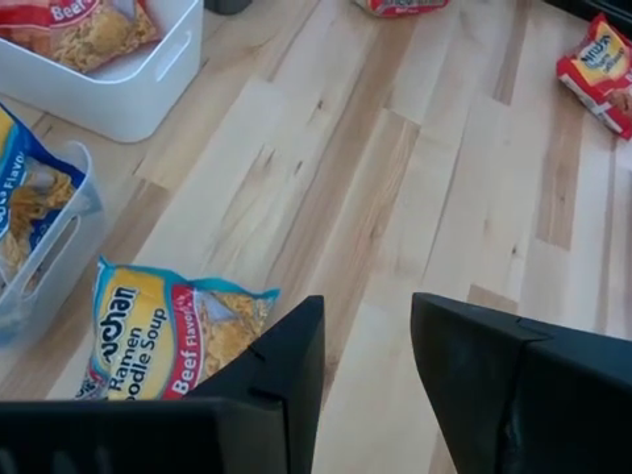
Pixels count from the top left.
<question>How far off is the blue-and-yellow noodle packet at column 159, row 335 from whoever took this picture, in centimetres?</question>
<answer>26.2 cm.</answer>
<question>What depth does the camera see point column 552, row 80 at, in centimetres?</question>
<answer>51.3 cm or so.</answer>
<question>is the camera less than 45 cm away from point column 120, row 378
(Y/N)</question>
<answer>Y</answer>
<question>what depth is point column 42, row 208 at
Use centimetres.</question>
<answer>Its depth is about 28.1 cm.</answer>
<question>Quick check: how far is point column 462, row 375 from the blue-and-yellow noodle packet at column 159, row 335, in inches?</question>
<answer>It comes to 8.9 in.</answer>
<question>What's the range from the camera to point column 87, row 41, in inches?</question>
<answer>Roughly 14.1 in.</answer>
